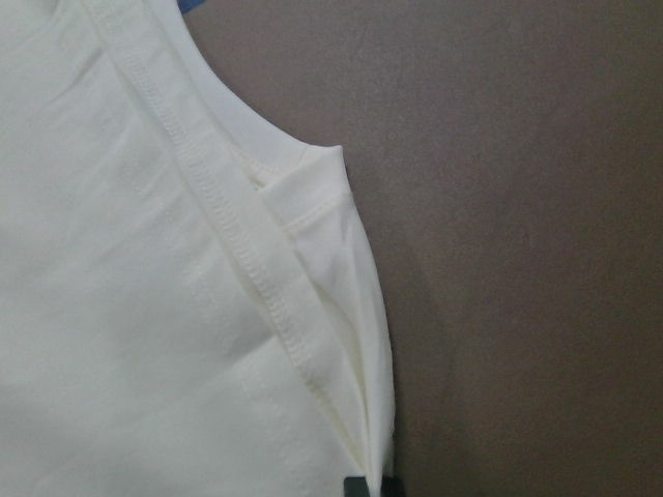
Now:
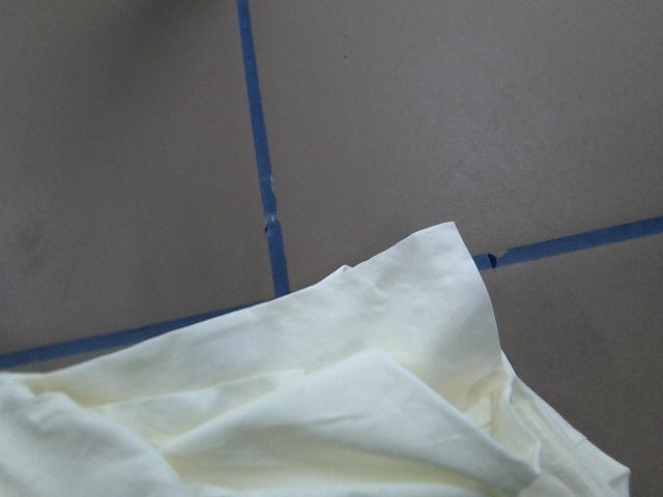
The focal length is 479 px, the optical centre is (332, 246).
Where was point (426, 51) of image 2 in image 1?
out of view
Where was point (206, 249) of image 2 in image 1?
out of view
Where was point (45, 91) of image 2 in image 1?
out of view
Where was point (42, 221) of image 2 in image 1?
out of view
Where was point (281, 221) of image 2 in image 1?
out of view
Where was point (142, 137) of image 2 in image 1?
out of view
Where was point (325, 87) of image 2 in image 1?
out of view
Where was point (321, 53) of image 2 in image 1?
out of view
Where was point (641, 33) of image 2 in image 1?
out of view
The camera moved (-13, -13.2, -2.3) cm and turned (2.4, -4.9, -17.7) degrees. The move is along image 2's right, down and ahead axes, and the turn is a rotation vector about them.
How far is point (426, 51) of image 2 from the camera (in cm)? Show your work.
Same point in image 1: out of view, so can't triangulate
Estimated depth ≈ 35.4 cm
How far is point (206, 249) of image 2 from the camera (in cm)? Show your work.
Same point in image 1: out of view, so can't triangulate
Estimated depth ≈ 31.6 cm
